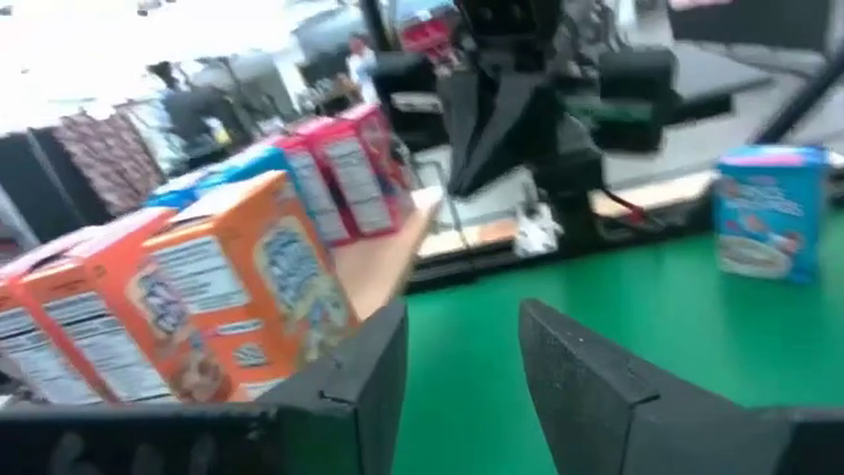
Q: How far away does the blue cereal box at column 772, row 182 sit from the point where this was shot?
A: Along the camera's viewing axis, the blue cereal box at column 772, row 182 is 14.6 inches out.
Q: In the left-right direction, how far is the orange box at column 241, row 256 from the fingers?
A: Taken left-right from the claw, the orange box at column 241, row 256 is located 3.8 inches left.
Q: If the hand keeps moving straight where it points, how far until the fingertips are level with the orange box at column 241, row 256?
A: To be level with the orange box at column 241, row 256, the gripper must still advance 3.4 inches.
